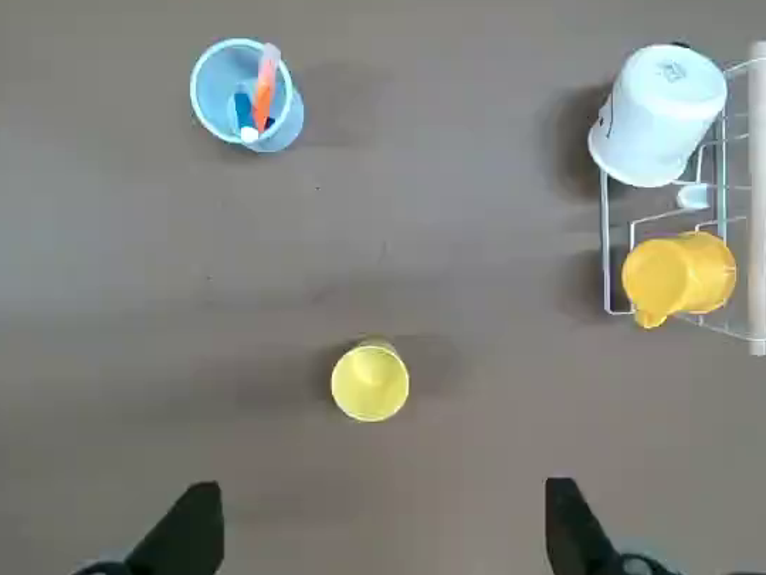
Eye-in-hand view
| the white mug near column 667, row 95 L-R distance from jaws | 0.206 meters right |
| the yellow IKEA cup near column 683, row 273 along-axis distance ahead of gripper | 0.304 meters |
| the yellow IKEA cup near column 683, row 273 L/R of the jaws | Right |
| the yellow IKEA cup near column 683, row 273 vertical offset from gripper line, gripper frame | 0.033 meters up |
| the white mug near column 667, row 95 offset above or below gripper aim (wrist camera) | 0.175 meters up |
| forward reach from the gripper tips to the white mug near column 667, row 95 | 0.304 meters |
